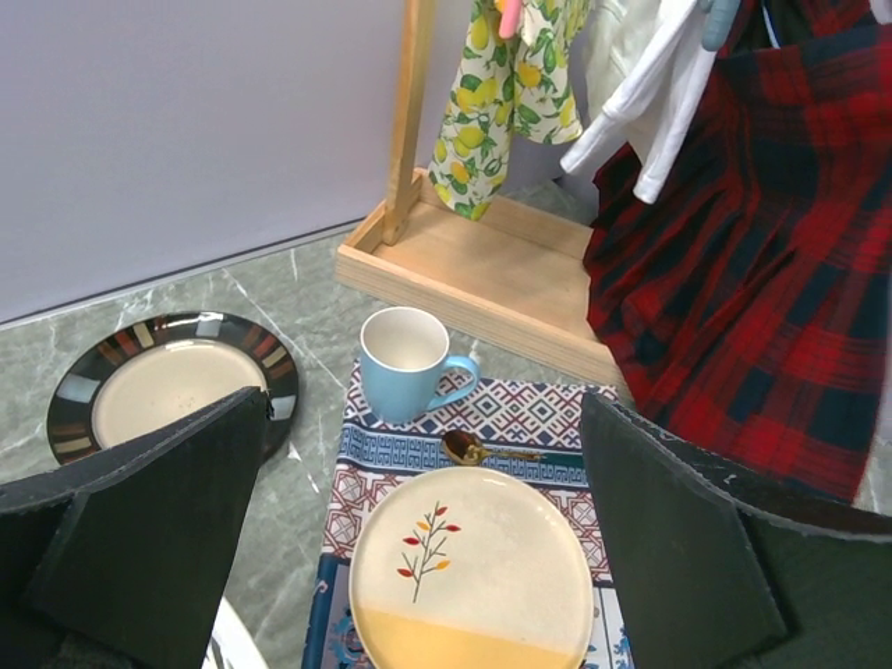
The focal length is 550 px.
Operator: distance camera the plaid cloth near <739, 305>
[cm] Round it.
Robot: 44 cm
Operator: Does the end effector need a leftward or rightward shift to align with the patterned cloth near <512, 87>?
Robot: right
Operator: Along the approach vector, what's the offset from the TCP to the patterned cloth near <512, 87> (cm)? Round it.
Robot: 36 cm
Operator: I need to line up with the plaid cloth near <739, 305>. How far sideways (cm)? Round it.
Robot: 24 cm right
